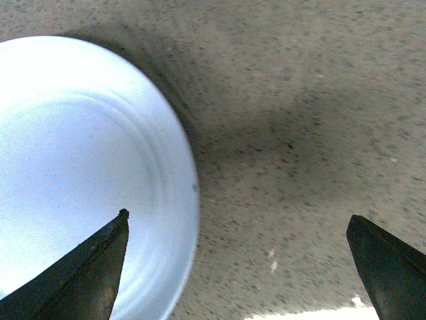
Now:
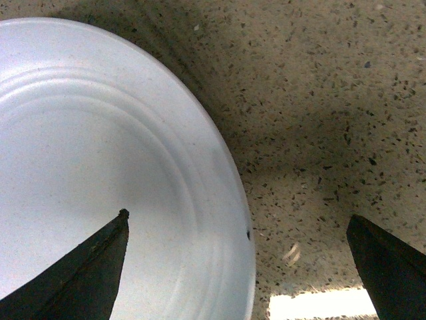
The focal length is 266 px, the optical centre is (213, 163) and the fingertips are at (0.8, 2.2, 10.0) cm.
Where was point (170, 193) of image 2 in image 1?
[143, 168]
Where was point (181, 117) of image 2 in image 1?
[153, 110]
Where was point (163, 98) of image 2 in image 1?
[140, 96]
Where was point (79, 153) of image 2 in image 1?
[75, 138]
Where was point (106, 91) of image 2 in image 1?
[98, 90]
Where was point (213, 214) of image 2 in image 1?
[174, 182]
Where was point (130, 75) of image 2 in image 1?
[118, 78]
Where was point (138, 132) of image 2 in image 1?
[121, 121]
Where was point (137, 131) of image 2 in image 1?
[120, 120]
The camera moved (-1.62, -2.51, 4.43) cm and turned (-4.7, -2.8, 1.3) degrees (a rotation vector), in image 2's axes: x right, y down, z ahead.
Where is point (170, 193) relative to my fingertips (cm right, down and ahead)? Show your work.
Match in image 1: (143, 168)
Lens distortion: small
Without the rotation = (143, 168) rotated by (4.7, 2.8, -1.3) degrees = (157, 148)
Shift in y = 148 - 193 = -45 px
Pixels from centre = 148 - 163 = -15 px
Depth = (focal length * move down - pixels from centre * move ahead) / shift = (266 * (-2.51) - (-15) * 4.43) / (-45) = (-667.66 - (-66.45)) / (-45) = -601.21 / (-45) = 13.4 cm
Right of the camera = (x - centre x) * depth / focal length = (170 - 213) * 13.4 / 266 = -2.2 cm
Down from the camera = (y - centre y) * depth / focal length = (193 - 163) * 13.4 / 266 = 1.5 cm
Offset = (right, down, depth) - fingertips = (-2.2, 1.5, 13.4) - (0.8, 2.2, 10.0) = (-3.0, -0.7, 3.4) cm
Would closing now pinch that exact spot? no
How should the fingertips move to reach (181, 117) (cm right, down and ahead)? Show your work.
Match in image 1: (153, 110)
Lens distortion: small
Without the rotation = (153, 110) rotated by (4.7, 2.8, -1.3) degrees = (164, 89)
Shift in y = 89 - 117 = -28 px
Pixels from centre = 89 - 163 = -74 px
Depth = (focal length * move down - pixels from centre * move ahead) / shift = (266 * (-2.51) - (-74) * 4.43) / (-28) = (-667.66 - (-327.82)) / (-28) = -339.84 / (-28) = 12.1 cm
Right of the camera = (x - centre x) * depth / focal length = (181 - 213) * 12.1 / 266 = -1.5 cm
Down from the camera = (y - centre y) * depth / focal length = (117 - 163) * 12.1 / 266 = -2.1 cm
Offset = (right, down, depth) - fingertips = (-1.5, -2.1, 12.1) - (0.8, 2.2, 10.0) = (-2.3, -4.3, 2.1) cm
Would closing now pinch that exact spot? no
